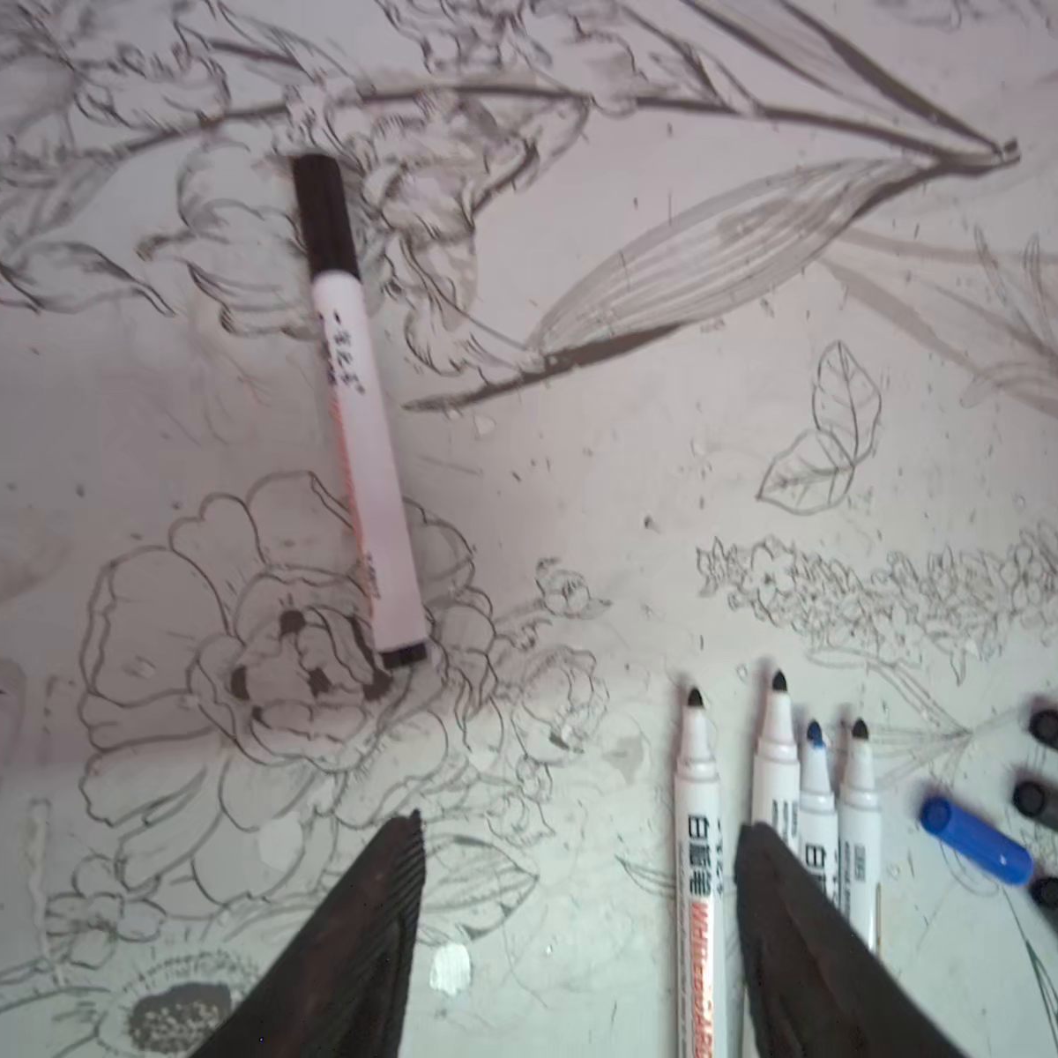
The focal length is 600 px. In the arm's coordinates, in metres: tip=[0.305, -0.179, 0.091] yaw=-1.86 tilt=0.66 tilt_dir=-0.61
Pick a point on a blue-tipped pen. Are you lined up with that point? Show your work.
Blue-tipped pen: at (818, 796)
Spot straight below the gripper: (503, 751)
Offset right in the image ≈ 0.095 m
Offset up in the image ≈ -0.015 m
Image right, in the arm's axes = (cos(yaw), sin(yaw)) = (cos(-1.86), sin(-1.86)) = (-0.285, -0.958)
Image up, in the arm's axes = (-sin(yaw), cos(yaw)) = (0.958, -0.285)
Move = offset right · image right + offset up · image up = 0.095 · (-0.285, -0.958) + (-0.015) · (0.958, -0.285) = (-0.041, -0.087) m
Goal = tip + move = (0.305, -0.179) + (-0.041, -0.087) = (0.264, -0.266) m
Distance to move = √((-0.041)² + (-0.087)²) = 0.096 m
Lined up (within 0.02 m)? 0.096 ≥ 0.02, so no
